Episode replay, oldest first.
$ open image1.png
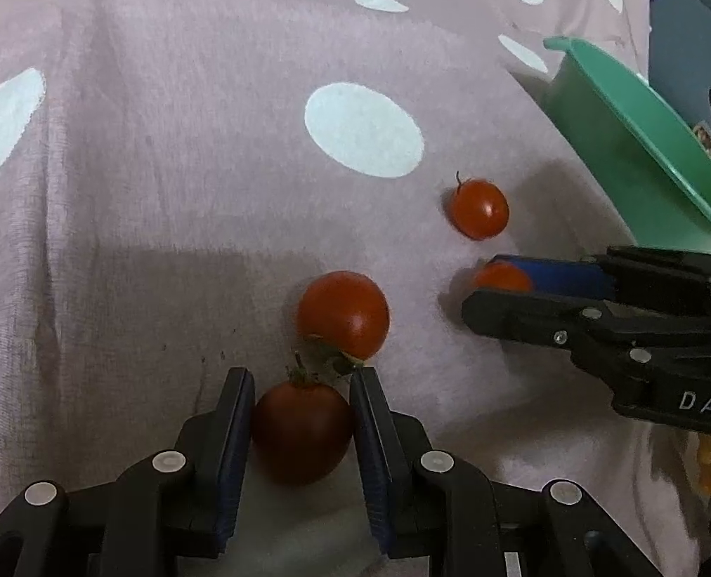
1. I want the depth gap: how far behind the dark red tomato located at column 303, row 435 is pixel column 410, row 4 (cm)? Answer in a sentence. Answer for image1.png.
The depth offset of pixel column 410, row 4 relative to the dark red tomato located at column 303, row 435 is 26.3 centimetres.
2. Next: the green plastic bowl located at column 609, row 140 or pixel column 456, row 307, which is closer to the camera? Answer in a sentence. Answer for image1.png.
Between the green plastic bowl located at column 609, row 140 and pixel column 456, row 307, the one that comes first in depth is pixel column 456, row 307.
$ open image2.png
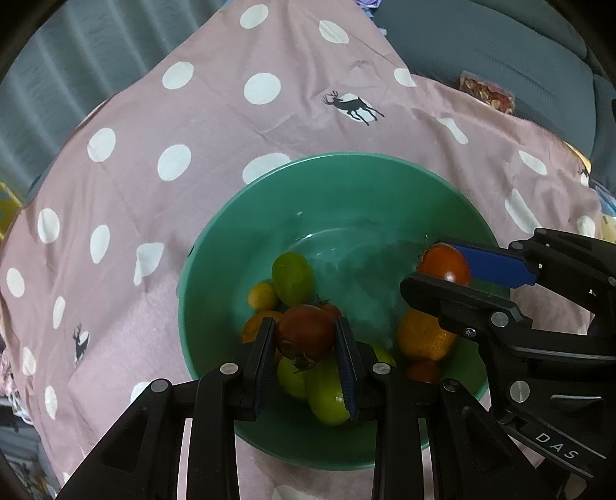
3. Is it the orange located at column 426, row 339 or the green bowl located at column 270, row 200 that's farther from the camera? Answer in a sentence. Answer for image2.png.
Between the orange located at column 426, row 339 and the green bowl located at column 270, row 200, the object deeper in the scene is the green bowl.
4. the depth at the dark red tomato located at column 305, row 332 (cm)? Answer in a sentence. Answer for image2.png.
The dark red tomato located at column 305, row 332 is at a depth of 10.4 centimetres.
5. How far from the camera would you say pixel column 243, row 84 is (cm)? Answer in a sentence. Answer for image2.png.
The range from the camera to pixel column 243, row 84 is 32.6 centimetres.
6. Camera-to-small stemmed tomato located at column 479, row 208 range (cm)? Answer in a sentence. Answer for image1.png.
As far as I can tell, the small stemmed tomato located at column 479, row 208 is 19.2 centimetres from the camera.
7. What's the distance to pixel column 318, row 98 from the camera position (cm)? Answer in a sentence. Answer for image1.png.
As far as I can tell, pixel column 318, row 98 is 21.7 centimetres from the camera.
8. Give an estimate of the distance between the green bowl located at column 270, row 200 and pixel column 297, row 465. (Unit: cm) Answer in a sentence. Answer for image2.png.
The 3D distance between the green bowl located at column 270, row 200 and pixel column 297, row 465 comes to 17.9 centimetres.
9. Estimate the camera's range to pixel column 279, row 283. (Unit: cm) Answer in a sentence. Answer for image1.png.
The distance between the lens and pixel column 279, row 283 is 15.3 centimetres.
